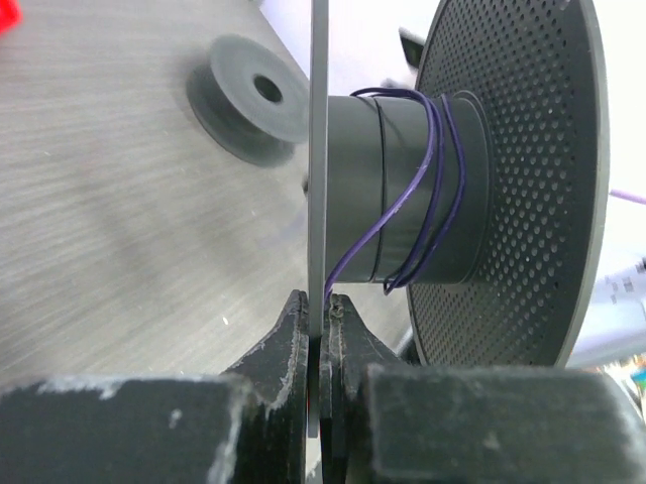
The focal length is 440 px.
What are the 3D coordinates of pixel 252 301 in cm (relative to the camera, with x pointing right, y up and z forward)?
(-8.6, -7.3, 53.4)

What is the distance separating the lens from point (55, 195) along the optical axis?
0.433m

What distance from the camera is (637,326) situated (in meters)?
0.502

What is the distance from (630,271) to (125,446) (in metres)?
0.610

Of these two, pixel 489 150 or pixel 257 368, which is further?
pixel 489 150

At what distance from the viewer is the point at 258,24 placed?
2.891 feet

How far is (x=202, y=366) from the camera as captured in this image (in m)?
0.450

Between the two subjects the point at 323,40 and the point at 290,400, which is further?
the point at 323,40

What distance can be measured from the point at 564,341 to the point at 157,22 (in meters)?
0.734

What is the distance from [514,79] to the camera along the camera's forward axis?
143 mm

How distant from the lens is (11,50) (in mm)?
476

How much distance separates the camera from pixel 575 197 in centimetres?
11.5

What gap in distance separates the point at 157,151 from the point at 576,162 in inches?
20.47

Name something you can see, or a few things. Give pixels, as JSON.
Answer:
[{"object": "cable", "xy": [439, 172]}]

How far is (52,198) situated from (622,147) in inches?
32.06

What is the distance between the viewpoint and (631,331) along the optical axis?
1.688 ft

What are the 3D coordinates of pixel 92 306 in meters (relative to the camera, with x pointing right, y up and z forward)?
(-0.214, -0.059, 0.405)

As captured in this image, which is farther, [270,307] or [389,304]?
[389,304]
